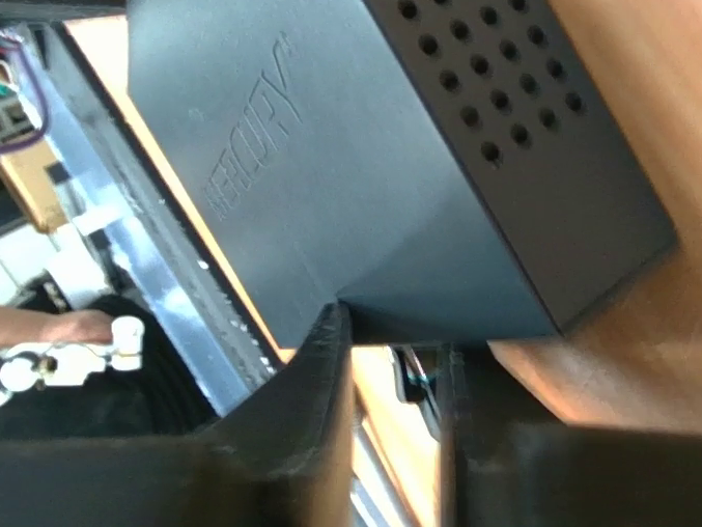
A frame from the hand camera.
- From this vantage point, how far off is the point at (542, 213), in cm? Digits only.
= 8.6
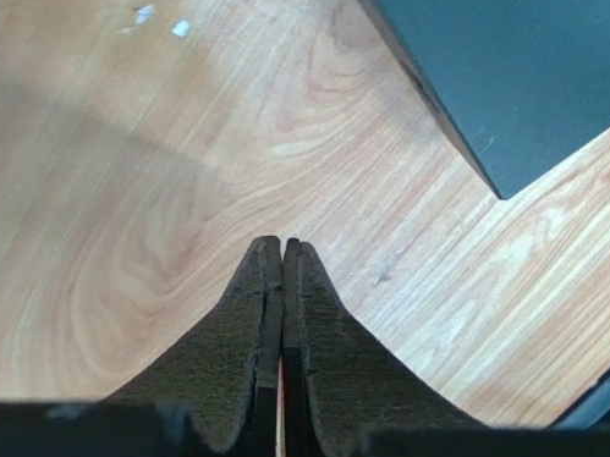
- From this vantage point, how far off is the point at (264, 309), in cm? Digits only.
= 10.8
